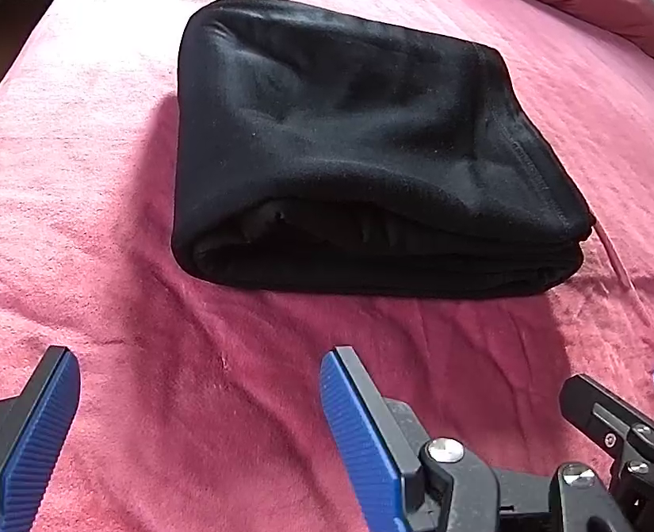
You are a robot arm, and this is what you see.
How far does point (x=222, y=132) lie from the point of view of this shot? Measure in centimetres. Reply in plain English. In camera coordinates, point (x=222, y=132) has a depth of 25.2 cm.
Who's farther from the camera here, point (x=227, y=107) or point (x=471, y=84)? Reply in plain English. Between point (x=471, y=84) and point (x=227, y=107), the one that lies farther from the camera is point (x=471, y=84).
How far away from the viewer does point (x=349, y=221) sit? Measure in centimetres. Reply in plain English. From where the picture was taken, point (x=349, y=221) is about 25.3 cm away.
